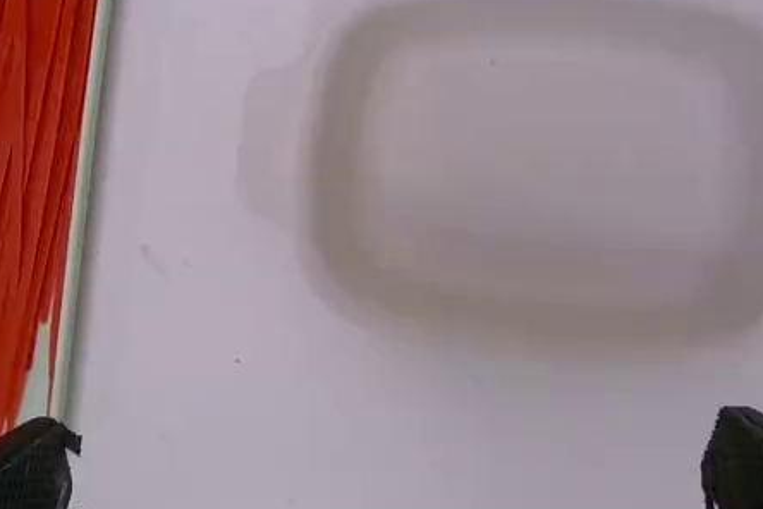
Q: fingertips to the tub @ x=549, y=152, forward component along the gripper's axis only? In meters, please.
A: ~0.196m.
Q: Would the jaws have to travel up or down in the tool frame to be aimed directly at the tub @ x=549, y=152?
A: Down.
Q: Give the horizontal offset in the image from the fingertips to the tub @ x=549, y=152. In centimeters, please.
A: 6.7cm to the right.
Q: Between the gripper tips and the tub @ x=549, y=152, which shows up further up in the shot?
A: The tub @ x=549, y=152.
